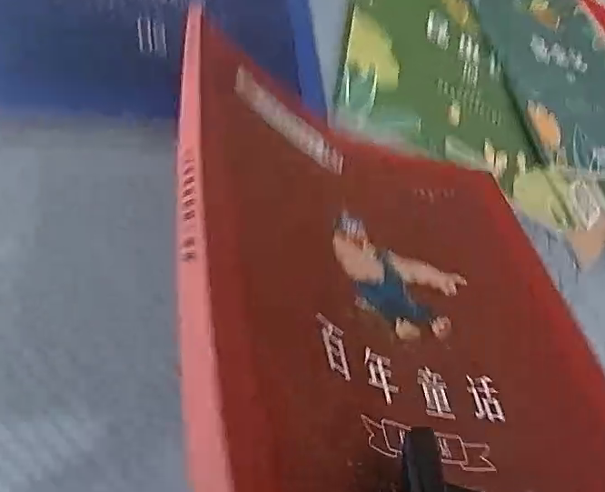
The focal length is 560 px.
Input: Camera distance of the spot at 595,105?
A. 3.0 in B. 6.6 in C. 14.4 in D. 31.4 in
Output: C. 14.4 in
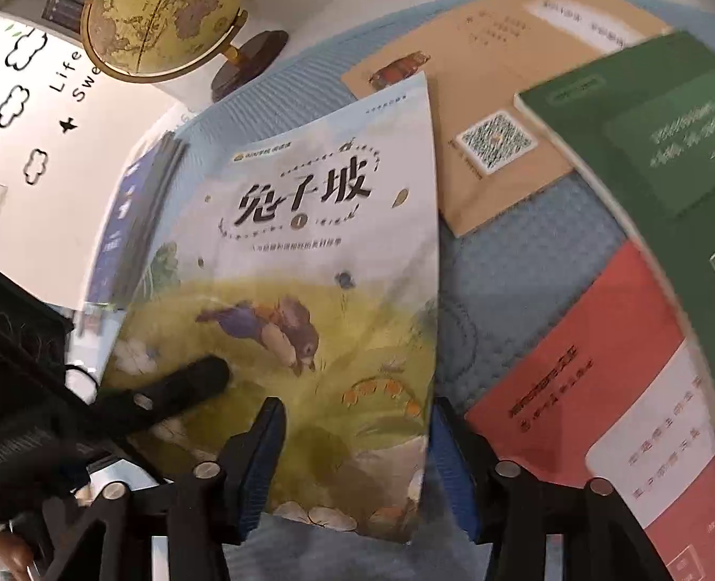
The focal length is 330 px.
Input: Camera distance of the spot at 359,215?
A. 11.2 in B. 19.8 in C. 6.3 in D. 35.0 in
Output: C. 6.3 in
